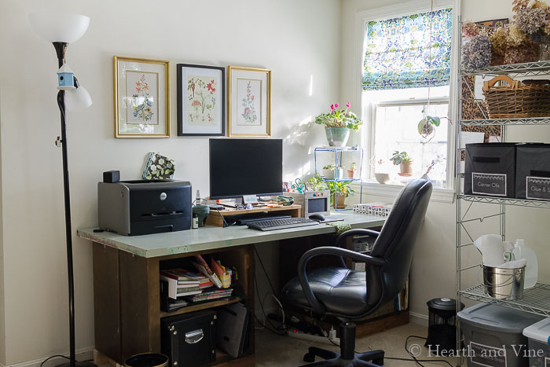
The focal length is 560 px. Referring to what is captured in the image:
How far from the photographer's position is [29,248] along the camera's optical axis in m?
2.91

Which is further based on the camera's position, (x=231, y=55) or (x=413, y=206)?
(x=231, y=55)

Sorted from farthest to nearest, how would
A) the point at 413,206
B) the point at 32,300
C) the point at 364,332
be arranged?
the point at 364,332 → the point at 32,300 → the point at 413,206

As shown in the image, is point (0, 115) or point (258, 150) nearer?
point (0, 115)

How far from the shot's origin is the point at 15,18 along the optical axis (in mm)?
2789

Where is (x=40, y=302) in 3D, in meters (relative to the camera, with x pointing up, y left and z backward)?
(-0.63, 1.24, -2.96)

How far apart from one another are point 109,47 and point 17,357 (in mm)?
1718

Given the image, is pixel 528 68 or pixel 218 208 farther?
pixel 218 208

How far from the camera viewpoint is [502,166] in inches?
110

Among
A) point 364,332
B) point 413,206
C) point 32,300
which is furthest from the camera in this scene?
point 364,332

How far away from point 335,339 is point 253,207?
3.05ft

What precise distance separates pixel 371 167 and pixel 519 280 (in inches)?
61.9

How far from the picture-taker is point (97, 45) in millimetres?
3029

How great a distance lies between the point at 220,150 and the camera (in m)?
3.18

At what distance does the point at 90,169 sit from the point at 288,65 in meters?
1.57

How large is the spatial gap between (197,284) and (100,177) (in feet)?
2.82

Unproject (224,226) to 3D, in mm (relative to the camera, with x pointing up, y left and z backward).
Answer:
(-243, 285, -3141)

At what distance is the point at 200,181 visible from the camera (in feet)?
11.4

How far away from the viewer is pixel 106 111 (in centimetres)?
309

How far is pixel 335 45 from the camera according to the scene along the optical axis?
4.19 metres

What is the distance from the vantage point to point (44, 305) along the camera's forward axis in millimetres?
2975

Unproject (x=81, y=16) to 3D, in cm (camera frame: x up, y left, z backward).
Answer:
(79, 92, -265)

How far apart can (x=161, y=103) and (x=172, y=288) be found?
3.78 feet
